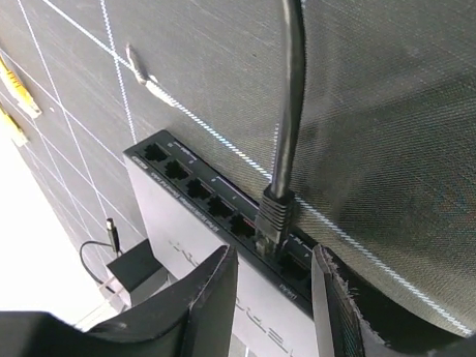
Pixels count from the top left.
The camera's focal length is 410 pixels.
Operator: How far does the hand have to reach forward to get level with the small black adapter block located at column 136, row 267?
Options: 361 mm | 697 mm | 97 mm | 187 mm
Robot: 97 mm
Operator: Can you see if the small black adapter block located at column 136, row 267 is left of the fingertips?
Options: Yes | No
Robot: Yes
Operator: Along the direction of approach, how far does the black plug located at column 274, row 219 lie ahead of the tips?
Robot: 10 mm
